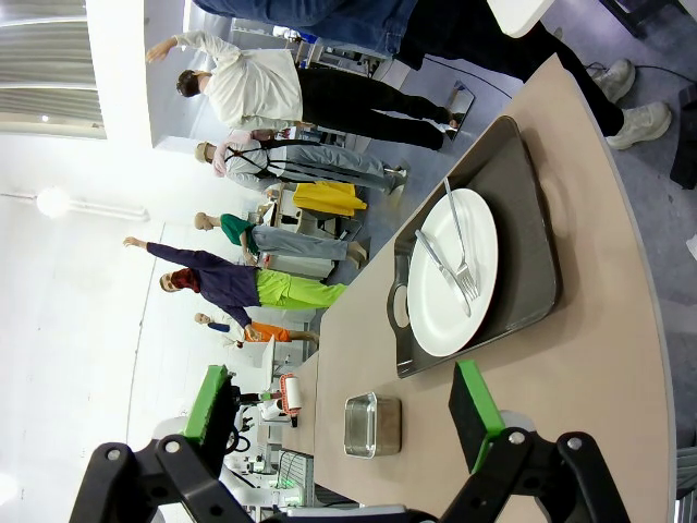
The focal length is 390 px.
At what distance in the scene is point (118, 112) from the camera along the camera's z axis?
125.26 inches

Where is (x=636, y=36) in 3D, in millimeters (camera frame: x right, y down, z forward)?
(1074, -869, 1005)

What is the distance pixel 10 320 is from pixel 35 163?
6.656 feet

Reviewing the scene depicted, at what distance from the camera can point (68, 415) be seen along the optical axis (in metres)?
3.61

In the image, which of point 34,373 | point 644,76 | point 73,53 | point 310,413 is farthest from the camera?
point 34,373

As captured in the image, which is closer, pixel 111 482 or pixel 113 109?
pixel 111 482

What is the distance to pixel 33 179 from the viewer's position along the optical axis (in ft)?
13.18

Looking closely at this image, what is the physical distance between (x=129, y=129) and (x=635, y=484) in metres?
4.30

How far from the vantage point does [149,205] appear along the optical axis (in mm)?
4800

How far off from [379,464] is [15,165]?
5.69 m

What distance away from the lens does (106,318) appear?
430.4cm

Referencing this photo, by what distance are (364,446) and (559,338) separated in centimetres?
55.8

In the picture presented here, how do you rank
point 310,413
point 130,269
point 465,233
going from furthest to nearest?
point 130,269 > point 310,413 > point 465,233

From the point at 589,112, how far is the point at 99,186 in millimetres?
5411

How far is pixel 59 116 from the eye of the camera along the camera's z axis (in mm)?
3518

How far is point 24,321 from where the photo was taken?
3717mm

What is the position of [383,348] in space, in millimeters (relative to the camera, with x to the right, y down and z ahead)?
(74, 171, 839)

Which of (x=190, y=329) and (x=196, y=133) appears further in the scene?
(x=190, y=329)

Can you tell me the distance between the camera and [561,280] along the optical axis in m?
0.39

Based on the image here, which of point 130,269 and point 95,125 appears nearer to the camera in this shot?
point 95,125

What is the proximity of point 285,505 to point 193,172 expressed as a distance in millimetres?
3790

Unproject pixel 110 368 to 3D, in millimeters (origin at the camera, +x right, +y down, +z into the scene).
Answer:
(-2909, 1217, 4102)

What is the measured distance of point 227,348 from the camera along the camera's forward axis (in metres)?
4.91
